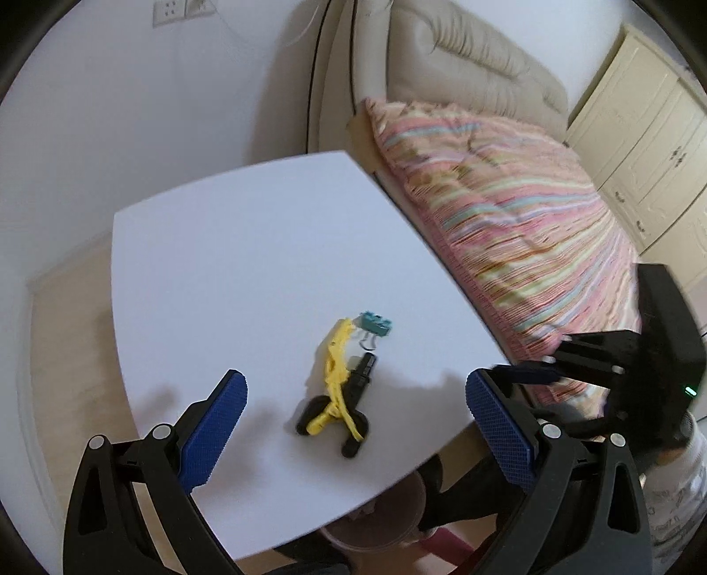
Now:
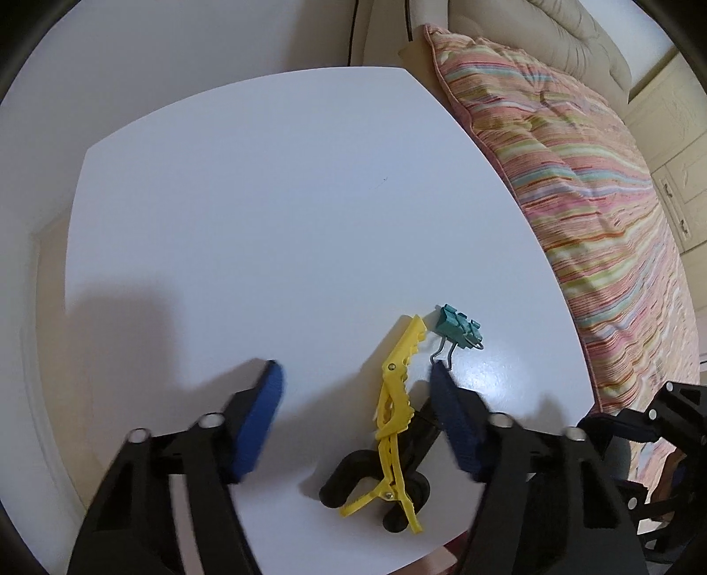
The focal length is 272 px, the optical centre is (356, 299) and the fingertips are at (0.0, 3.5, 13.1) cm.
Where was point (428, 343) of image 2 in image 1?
[357, 334]
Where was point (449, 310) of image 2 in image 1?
[369, 314]
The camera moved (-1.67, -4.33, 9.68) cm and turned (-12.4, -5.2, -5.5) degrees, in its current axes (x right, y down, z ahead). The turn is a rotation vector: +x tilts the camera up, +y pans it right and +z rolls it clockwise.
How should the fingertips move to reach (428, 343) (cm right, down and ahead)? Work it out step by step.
In image 1: (357, 334)
Lens distortion: small
With the camera's turn undone = (357, 334) rotated by (12.4, 5.2, 5.5) degrees = (381, 276)
Disparity in y = 276 − 343 = -67 px
Pixels from centre = 276 − 299 = -23 px
Depth = (focal length × move down − pixels from centre × move ahead) / disparity = (272 × (-4.33) − (-23) × 9.68) / (-67) = (-1177.76 − (-222.64)) / (-67) = -955.12 / (-67) = 14.3 cm
Right of the camera = (x − centre x) × depth / focal length = (428 − 356) × 14.3 / 272 = 3.8 cm
Down from the camera = (y − centre y) × depth / focal length = (343 − 299) × 14.3 / 272 = 2.3 cm
Offset = (right, down, depth) − fingertips = (3.8, 2.3, 14.3) − (0.0, 3.5, 13.1) = (3.8, -1.2, 1.2) cm
Between the fingers? maybe
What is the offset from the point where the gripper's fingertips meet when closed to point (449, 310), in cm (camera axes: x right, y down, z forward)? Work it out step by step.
In image 1: (369, 314)
Lens distortion: too large to triangulate
Depth by eye ≈ 14.0 cm
Right of the camera ≈ 5.0 cm
Down from the camera ≈ 0.6 cm
Offset = (right, down, depth) − fingertips = (5.0, 0.6, 14.0) − (0.0, 3.5, 13.1) = (5.0, -2.9, 0.9) cm
Between the fingers? no
